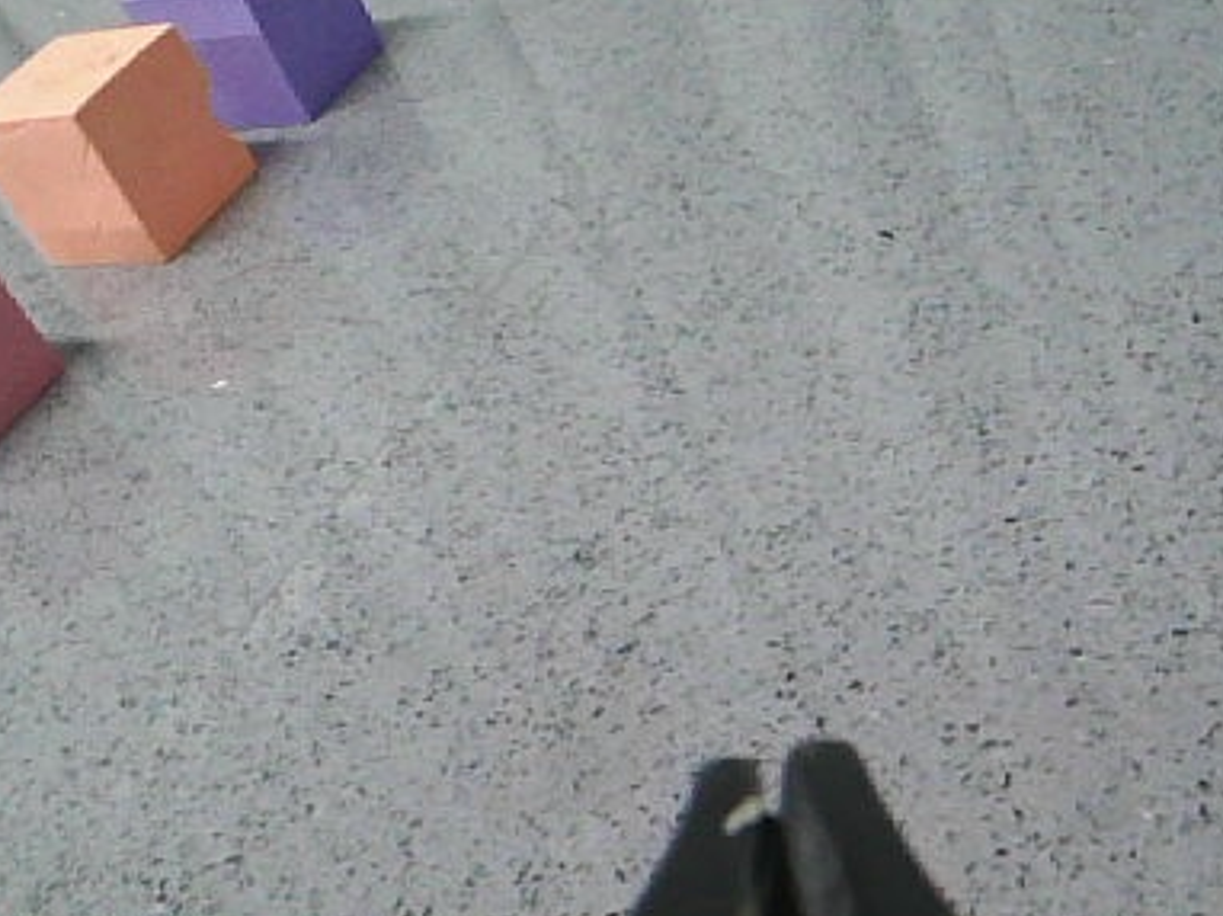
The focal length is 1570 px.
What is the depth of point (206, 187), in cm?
57.5
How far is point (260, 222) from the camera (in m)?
0.564
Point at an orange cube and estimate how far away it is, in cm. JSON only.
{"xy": [100, 148], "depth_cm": 53.7}
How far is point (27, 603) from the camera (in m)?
0.429
